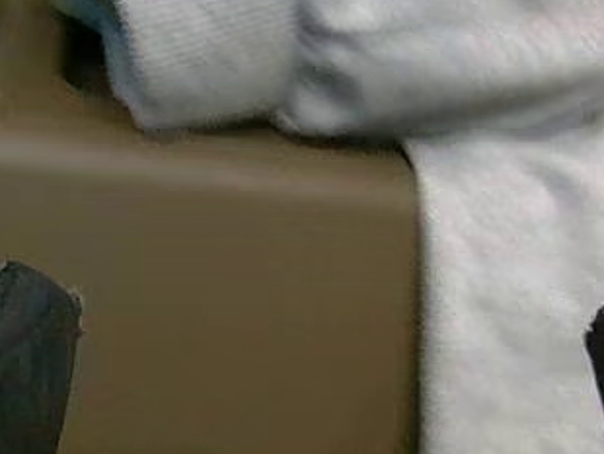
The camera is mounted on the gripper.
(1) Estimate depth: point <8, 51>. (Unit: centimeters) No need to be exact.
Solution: 24
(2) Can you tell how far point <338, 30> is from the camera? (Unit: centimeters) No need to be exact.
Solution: 21
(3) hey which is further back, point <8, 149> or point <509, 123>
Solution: point <509, 123>
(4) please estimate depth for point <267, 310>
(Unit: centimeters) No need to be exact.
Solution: 23
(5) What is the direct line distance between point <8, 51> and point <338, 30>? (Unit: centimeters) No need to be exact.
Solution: 10
